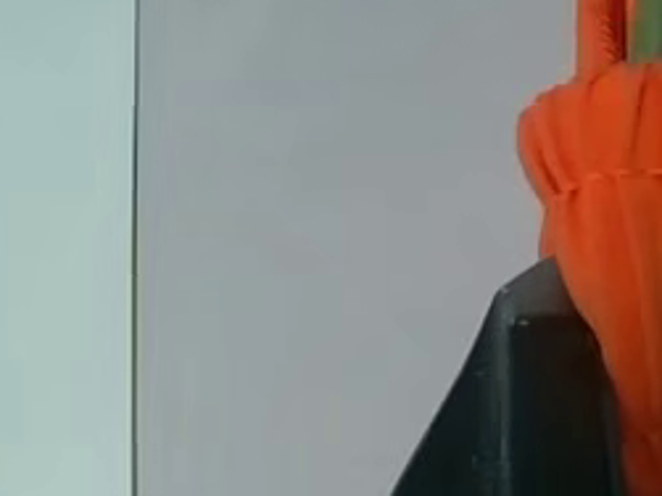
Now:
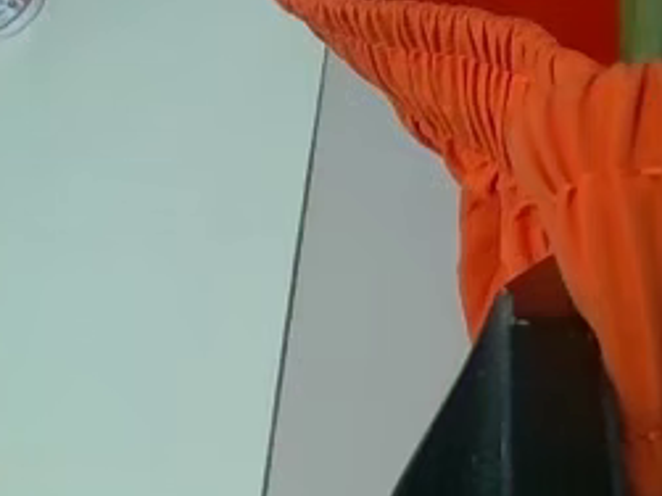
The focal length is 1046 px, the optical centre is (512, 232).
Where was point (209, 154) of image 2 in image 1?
[21, 141]
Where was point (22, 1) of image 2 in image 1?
out of view
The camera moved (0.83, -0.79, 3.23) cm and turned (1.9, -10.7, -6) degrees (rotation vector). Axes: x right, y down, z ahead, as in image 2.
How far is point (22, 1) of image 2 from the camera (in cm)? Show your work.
Same point in image 1: out of view, so can't triangulate
Depth ≈ 57.1 cm
